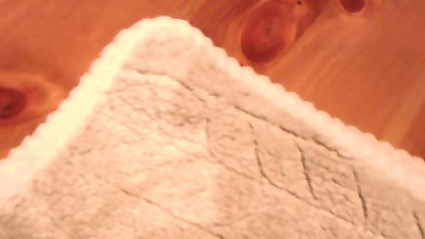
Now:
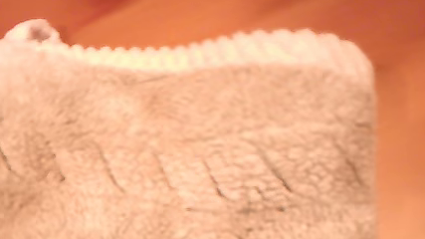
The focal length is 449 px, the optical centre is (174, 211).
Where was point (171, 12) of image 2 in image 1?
out of view
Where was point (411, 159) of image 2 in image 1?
out of view
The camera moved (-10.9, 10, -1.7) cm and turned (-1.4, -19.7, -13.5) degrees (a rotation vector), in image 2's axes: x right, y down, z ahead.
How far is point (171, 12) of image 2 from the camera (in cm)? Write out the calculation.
Match in image 1: out of view, so can't triangulate
Depth ≈ 18.4 cm
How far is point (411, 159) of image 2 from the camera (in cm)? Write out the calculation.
Match in image 1: out of view, so can't triangulate
Depth ≈ 14.5 cm
